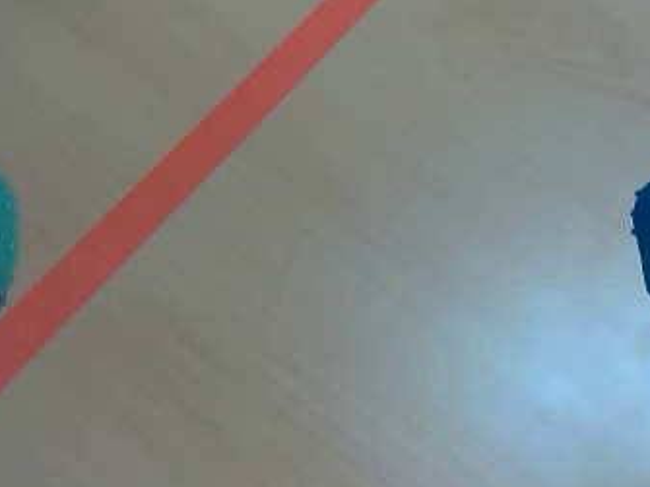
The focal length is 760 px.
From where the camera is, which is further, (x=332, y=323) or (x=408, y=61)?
(x=408, y=61)

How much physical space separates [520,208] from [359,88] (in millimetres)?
91

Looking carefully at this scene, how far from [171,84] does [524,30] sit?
0.169 meters

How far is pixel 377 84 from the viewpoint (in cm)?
34.3

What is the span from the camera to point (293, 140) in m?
0.331

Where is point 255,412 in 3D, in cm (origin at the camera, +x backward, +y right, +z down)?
(-29.0, -2.5, 6.2)

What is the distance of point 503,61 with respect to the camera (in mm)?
350

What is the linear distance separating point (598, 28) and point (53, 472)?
1.004 ft

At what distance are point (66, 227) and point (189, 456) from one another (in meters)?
0.103

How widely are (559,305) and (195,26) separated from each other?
206mm

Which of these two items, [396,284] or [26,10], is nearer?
[396,284]

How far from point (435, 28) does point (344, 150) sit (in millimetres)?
81

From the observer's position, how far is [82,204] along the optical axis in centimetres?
31.7

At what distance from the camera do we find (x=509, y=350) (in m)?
0.301

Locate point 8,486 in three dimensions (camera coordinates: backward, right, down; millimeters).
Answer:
(-278, -108, 83)

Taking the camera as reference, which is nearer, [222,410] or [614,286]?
[222,410]

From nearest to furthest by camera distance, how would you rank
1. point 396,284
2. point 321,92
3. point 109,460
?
point 109,460, point 396,284, point 321,92

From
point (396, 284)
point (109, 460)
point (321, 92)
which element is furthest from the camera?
point (321, 92)

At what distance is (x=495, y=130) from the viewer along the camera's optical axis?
0.336 m

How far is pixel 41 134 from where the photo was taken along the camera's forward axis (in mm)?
328

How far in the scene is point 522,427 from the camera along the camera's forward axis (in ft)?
0.953

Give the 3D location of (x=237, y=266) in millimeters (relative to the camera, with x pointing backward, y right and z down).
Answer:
(-310, -34, 9)

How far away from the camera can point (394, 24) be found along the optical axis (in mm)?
356
